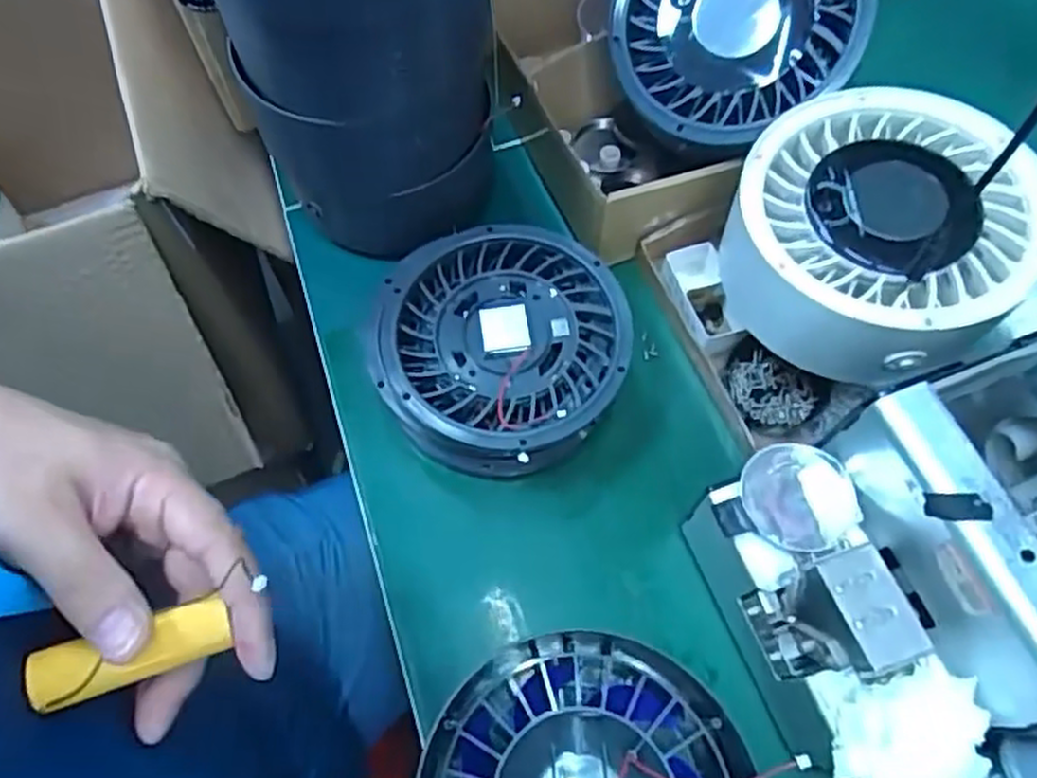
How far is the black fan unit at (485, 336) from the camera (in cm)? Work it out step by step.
Edges: (369, 347), (633, 347)
Real size ≈ 15.6 cm
Apparent size = 633 − 369 = 264 px
Focal length ≈ 750 px
Distance = focal length × real size / apparent size = 750 × 15.6 / 264 = 44.3 cm
